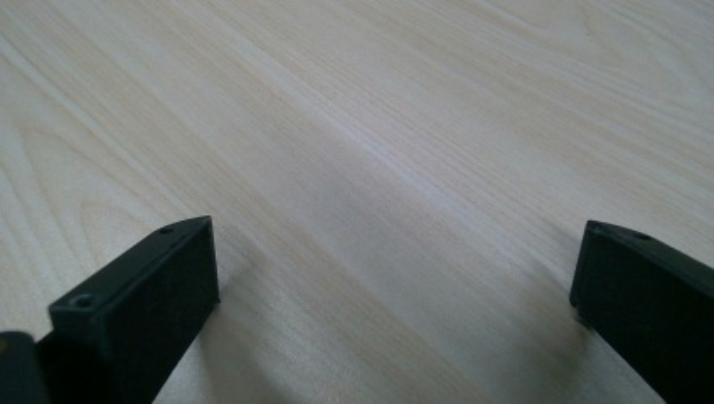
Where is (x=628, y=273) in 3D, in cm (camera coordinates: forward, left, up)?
(6.9, -5.2, -1.3)

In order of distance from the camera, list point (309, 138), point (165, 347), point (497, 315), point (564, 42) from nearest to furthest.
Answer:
1. point (165, 347)
2. point (497, 315)
3. point (309, 138)
4. point (564, 42)

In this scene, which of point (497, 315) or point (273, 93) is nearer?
point (497, 315)

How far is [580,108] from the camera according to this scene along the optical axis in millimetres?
125

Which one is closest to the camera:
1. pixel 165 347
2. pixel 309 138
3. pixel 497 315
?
pixel 165 347

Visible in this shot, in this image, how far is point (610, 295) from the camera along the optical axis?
7.3 centimetres

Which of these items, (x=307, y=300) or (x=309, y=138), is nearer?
(x=307, y=300)

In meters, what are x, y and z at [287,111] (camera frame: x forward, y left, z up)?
(0.124, 0.023, 0.031)

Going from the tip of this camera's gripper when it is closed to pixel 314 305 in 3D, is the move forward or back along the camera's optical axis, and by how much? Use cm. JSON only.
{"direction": "back", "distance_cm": 1.8}

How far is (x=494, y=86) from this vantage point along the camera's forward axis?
0.130 m

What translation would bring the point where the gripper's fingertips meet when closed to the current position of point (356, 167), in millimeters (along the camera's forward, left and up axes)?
(2, 9, 19)

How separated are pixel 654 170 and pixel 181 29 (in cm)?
17.5

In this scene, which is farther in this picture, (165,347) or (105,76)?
(105,76)

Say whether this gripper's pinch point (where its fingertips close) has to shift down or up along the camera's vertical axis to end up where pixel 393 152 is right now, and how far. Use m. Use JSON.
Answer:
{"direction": "up", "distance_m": 0.024}

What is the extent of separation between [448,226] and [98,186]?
0.105 metres

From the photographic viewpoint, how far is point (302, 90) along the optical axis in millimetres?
129

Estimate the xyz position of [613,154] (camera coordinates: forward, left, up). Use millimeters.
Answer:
(117, -83, 16)

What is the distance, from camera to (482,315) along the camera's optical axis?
9.4 cm

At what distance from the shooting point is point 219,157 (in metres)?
0.115

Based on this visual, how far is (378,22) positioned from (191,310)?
12.6 cm

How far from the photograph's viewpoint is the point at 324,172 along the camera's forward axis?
0.113m

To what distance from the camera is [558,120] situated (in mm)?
123

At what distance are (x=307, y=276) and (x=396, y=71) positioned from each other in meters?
0.081

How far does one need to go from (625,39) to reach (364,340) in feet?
0.495

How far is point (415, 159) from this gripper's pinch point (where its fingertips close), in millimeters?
24

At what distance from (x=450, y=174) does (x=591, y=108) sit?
0.059 m

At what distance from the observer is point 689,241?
103 millimetres
